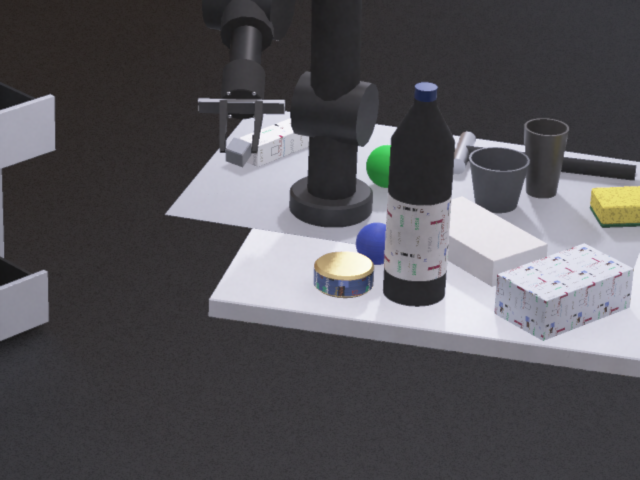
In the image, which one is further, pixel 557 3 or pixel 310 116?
pixel 557 3

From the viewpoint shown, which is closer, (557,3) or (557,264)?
(557,264)

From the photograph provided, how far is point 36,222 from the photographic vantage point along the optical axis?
5.234 m

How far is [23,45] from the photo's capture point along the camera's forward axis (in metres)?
6.233

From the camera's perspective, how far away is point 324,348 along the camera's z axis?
474.0 centimetres

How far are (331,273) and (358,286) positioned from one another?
1.65 inches

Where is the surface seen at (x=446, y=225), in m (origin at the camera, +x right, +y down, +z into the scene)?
(0.174, -0.020, 3.107)

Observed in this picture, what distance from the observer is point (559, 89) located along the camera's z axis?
6.079m

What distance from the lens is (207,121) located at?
228.38 inches

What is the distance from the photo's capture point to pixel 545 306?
3.038m

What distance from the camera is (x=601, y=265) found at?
3.135 meters

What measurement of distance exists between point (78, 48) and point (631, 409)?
7.490 ft

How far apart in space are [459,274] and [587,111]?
2.789 meters

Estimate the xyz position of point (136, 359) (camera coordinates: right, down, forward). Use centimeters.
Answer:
(-37.9, 24.7, 467.0)

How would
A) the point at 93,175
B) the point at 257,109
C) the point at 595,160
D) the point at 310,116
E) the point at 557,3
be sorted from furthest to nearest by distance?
the point at 557,3 > the point at 93,175 > the point at 595,160 > the point at 310,116 > the point at 257,109

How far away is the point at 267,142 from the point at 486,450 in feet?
3.609

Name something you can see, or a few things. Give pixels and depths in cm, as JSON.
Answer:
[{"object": "can", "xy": [343, 274], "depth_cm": 314.2}, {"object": "cup", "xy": [498, 177], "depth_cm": 338.0}]

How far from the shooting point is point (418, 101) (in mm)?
3038
